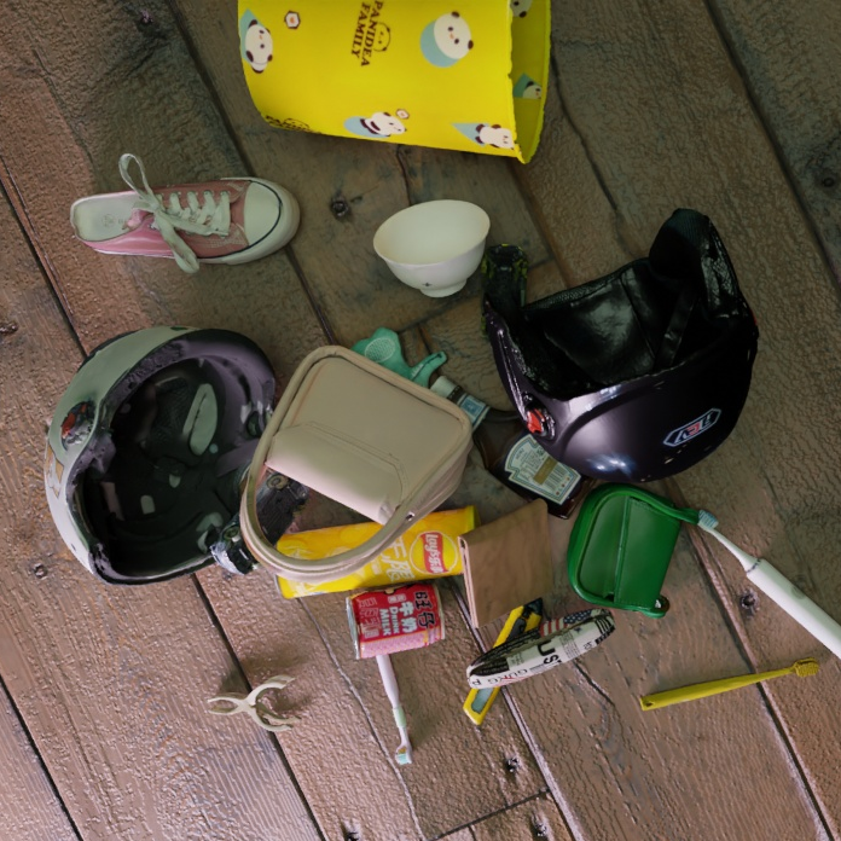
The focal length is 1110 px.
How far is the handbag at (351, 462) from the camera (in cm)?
107.5
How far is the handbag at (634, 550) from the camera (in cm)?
114.3
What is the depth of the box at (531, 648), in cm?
113.6
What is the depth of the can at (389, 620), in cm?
115.0
